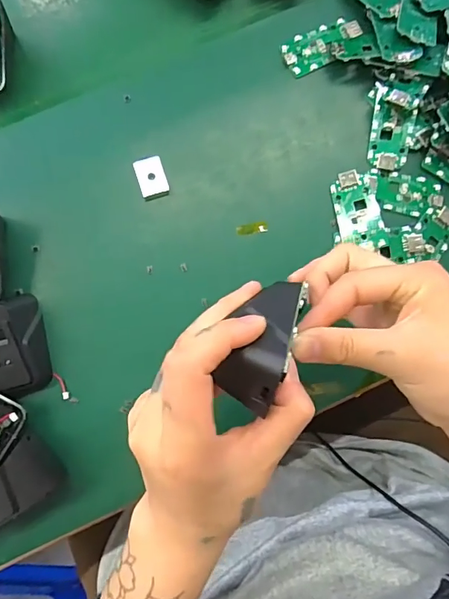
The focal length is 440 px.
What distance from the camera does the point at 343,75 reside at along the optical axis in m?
0.35

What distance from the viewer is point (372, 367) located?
8.88 inches

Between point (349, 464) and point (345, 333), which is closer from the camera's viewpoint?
point (345, 333)

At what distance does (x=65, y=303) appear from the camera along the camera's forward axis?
1.077 ft

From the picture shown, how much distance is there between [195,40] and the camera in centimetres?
36.1

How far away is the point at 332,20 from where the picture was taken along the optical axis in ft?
1.17

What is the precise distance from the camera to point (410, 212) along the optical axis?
34.2cm

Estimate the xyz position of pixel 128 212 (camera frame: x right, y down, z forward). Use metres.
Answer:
(-0.073, -0.066, 0.336)

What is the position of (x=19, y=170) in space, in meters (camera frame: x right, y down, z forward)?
(-0.156, -0.098, 0.337)

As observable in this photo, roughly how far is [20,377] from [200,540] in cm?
16.5

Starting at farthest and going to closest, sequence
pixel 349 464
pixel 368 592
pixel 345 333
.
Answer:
1. pixel 349 464
2. pixel 368 592
3. pixel 345 333

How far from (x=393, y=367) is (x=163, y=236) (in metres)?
0.19

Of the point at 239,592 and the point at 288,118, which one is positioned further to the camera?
the point at 288,118

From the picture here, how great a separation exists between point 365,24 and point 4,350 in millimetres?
366

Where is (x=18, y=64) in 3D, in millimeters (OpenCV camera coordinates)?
(-167, -190, 357)

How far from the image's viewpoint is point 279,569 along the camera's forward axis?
12.28 inches

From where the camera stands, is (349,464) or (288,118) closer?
(288,118)

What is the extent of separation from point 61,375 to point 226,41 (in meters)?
0.29

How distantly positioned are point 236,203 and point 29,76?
0.20 meters

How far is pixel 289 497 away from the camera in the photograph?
38.7 cm

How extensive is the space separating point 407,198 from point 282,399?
0.700 ft

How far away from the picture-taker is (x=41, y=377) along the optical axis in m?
0.31

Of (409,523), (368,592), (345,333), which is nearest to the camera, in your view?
(345,333)
